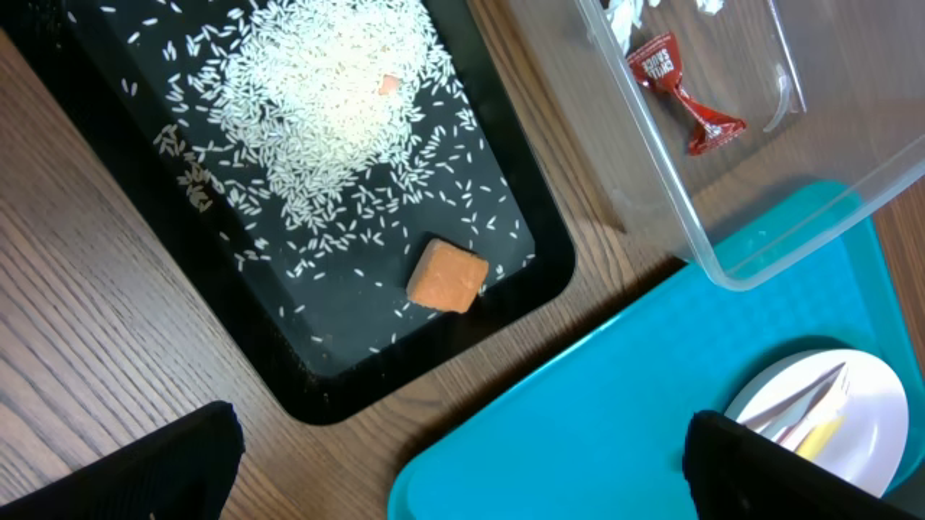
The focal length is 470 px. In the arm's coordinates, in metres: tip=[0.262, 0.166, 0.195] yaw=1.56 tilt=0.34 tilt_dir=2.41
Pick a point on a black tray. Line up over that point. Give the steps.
Black tray: pixel (328, 360)
Where the gripper would land: (387, 252)
Error right in the picture ≈ -0.038 m
Error up in the picture ≈ -0.068 m
Picture right, in the arm's axes = (cos(yaw), sin(yaw)) = (cos(1.56), sin(1.56)) = (0.011, 1.000)
Picture up, in the arm's axes = (-sin(yaw), cos(yaw)) = (-1.000, 0.011)
Move = error right × picture right + error up × picture up = -0.038 × (0.011, 1.000) + (-0.068) × (-1.000, 0.011) = (0.068, -0.039) m
Target = tip + move = (0.262, 0.166) + (0.068, -0.039) = (0.330, 0.127) m
Length of the move = √(0.068² + (-0.039)²) = 0.078 m
Lined up to begin with (within 0.02 m)? 0.078 ≥ 0.02, so no
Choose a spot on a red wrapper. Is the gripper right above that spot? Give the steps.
Red wrapper: pixel (654, 59)
Where the gripper would land: (387, 252)
Error right in the picture ≈ 0.159 m
Error up in the picture ≈ 0.116 m
Picture right, in the arm's axes = (cos(yaw), sin(yaw)) = (cos(1.56), sin(1.56)) = (0.011, 1.000)
Picture up, in the arm's axes = (-sin(yaw), cos(yaw)) = (-1.000, 0.011)
Move = error right × picture right + error up × picture up = 0.159 × (0.011, 1.000) + 0.116 × (-1.000, 0.011) = (-0.114, 0.160) m
Target = tip + move = (0.262, 0.166) + (-0.114, 0.160) = (0.148, 0.326) m
Length of the move = √((-0.114)² + 0.160²) = 0.196 m
Lined up (within 0.02 m)? 0.196 ≥ 0.02, so no
